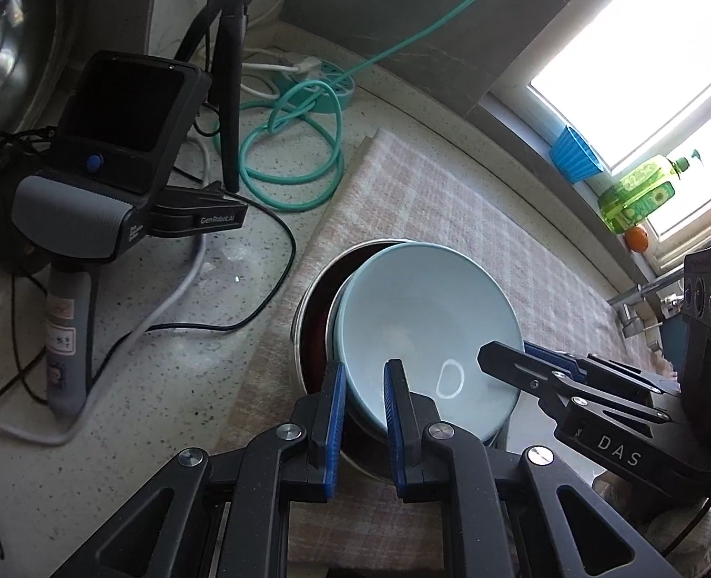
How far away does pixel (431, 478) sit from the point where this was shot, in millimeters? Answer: 65 mm
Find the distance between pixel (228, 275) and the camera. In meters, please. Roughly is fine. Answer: 0.24 m
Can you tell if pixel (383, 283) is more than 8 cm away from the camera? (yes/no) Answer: Yes
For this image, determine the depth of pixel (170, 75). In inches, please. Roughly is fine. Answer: 5 in
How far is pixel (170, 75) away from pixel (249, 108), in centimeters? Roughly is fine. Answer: 23 cm
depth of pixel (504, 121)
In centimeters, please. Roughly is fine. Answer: 45 cm
